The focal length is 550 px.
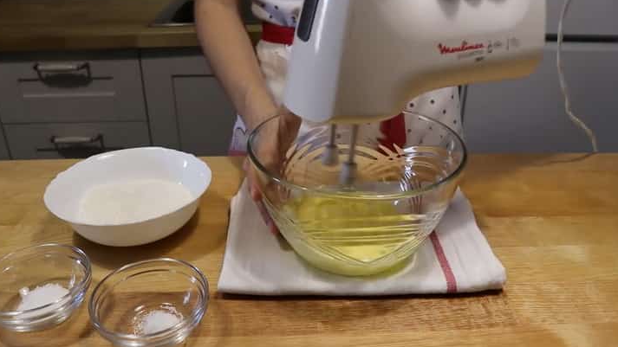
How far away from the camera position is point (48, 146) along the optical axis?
169 cm

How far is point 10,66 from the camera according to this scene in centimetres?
155

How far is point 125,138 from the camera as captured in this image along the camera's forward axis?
1.67 meters

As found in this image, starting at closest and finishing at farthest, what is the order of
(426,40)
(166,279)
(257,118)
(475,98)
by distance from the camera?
(426,40) → (166,279) → (257,118) → (475,98)

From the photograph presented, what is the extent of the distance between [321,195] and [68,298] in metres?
0.27

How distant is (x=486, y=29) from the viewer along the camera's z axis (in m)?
0.49

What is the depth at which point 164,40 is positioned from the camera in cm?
147

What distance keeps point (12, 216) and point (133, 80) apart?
902mm

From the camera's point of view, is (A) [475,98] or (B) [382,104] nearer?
(B) [382,104]

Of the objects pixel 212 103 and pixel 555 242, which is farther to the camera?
pixel 212 103

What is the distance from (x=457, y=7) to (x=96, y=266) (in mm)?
479

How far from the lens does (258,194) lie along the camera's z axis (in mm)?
683

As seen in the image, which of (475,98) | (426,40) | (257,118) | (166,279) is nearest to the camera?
(426,40)

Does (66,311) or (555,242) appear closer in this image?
(66,311)

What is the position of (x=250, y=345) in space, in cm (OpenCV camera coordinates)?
(-6, 17, 53)

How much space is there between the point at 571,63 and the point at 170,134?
1151 mm

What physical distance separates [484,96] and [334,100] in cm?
109

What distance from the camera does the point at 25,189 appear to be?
2.57 feet

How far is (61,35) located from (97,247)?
1022 millimetres

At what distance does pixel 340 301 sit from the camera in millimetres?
588

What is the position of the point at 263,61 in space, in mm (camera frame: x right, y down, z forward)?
(-83, -203, 984)

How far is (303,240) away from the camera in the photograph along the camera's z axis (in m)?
0.60

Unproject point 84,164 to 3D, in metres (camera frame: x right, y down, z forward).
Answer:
(-0.30, -0.01, 0.73)
